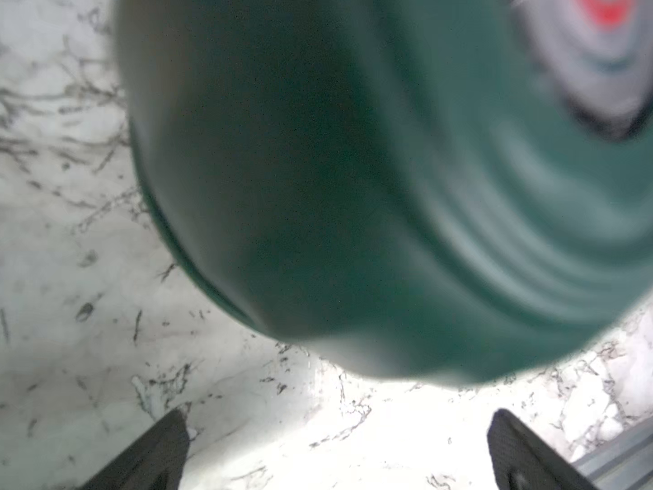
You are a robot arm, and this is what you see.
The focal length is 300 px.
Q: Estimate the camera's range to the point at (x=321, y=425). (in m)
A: Estimated at 0.132 meters.
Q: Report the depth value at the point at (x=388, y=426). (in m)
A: Its depth is about 0.146 meters.
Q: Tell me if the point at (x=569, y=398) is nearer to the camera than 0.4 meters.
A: yes
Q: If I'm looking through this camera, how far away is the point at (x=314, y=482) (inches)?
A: 5.1 inches from the camera.
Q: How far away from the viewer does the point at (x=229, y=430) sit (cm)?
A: 11.7 centimeters or so.
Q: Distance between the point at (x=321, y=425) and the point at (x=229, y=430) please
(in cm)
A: Around 3.9 centimeters, point to point.
